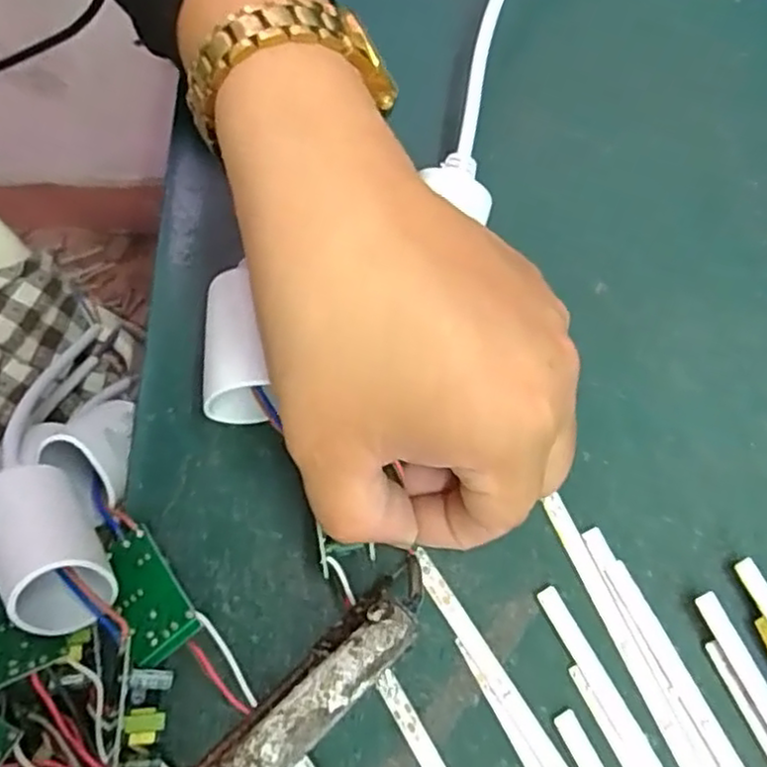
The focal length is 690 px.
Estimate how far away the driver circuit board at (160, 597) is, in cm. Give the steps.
Edges: (126, 531), (160, 664)
Real size ≈ 4.1 cm
Size in pixels = √((160 − 126)² + (664 − 531)²) = 137 px
Depth = focal length × real size / size in pixels = 690 × 4.1 / 137 = 20.6 cm
